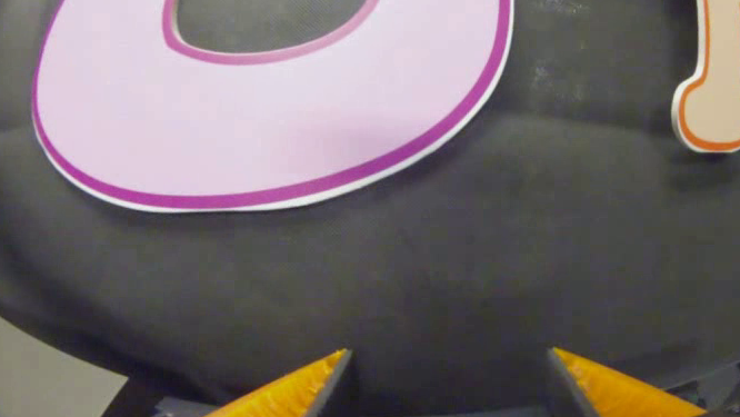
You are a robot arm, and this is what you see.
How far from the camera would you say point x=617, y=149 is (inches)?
roughly 7.0 inches

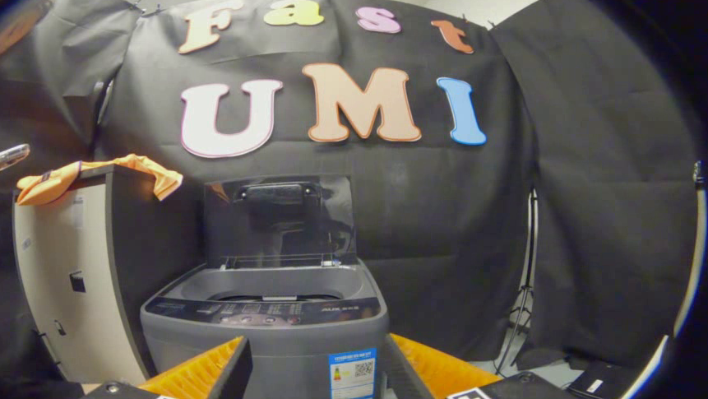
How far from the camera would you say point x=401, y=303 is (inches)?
roughly 29.7 inches

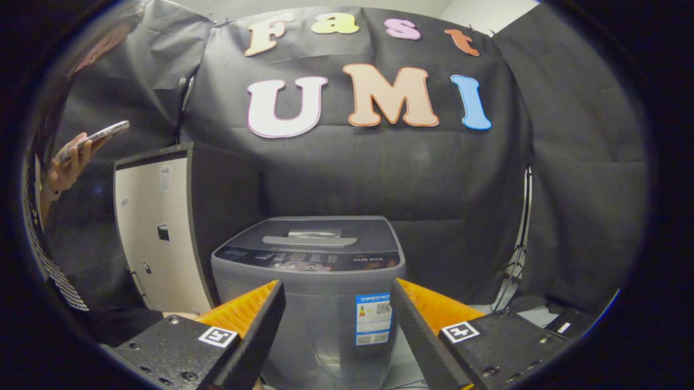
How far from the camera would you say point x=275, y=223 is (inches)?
roughly 23.9 inches

